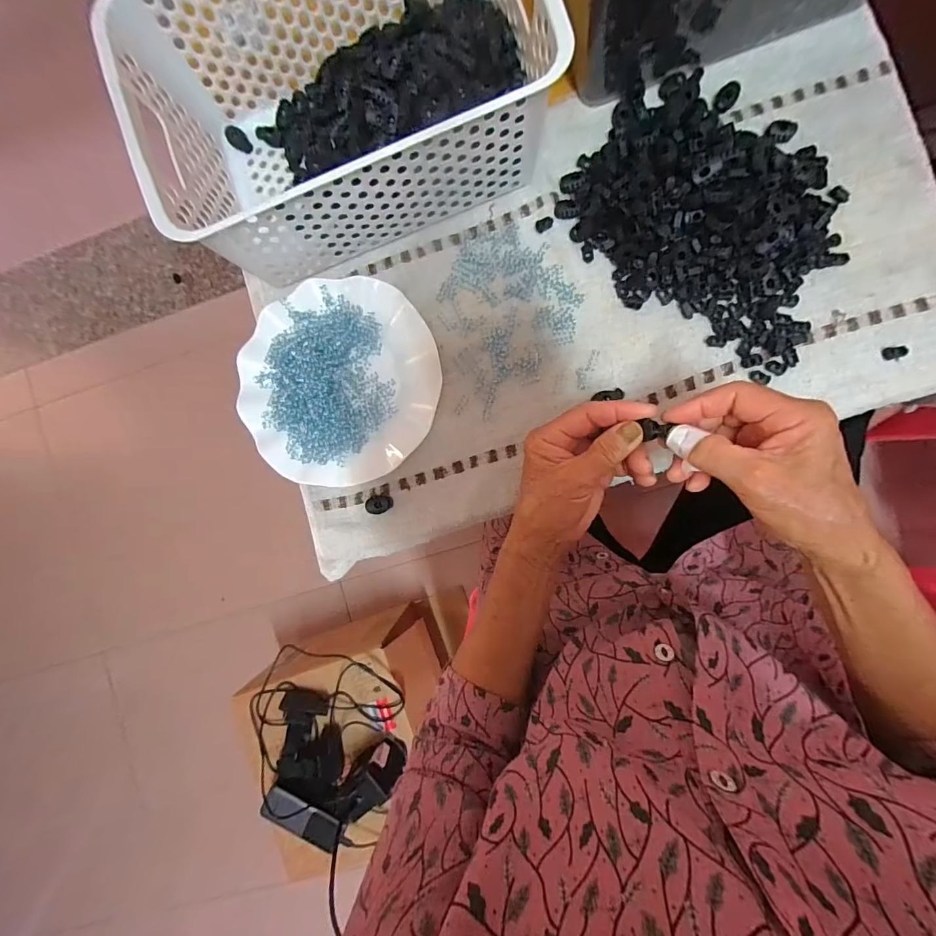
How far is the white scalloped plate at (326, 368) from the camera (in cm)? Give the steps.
Edges: (340, 278), (338, 487)
Physical span ≈ 19.0 cm
Apparent span = √((340 - 338)² + (487 - 278)²) = 209 px
Focal length ≈ 420 px
Distance = focal length · physical span / apparent span = 420 · 19.0 / 209 = 38.2 cm
